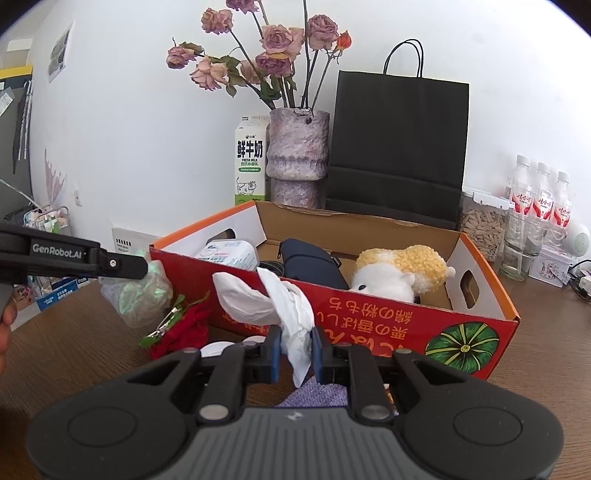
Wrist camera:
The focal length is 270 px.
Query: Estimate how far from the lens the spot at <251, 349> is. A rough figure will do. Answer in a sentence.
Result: It's about 10 cm away.
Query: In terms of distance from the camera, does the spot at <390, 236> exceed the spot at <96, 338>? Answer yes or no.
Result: yes
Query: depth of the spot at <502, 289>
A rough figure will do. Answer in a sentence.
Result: It's 19 cm away.
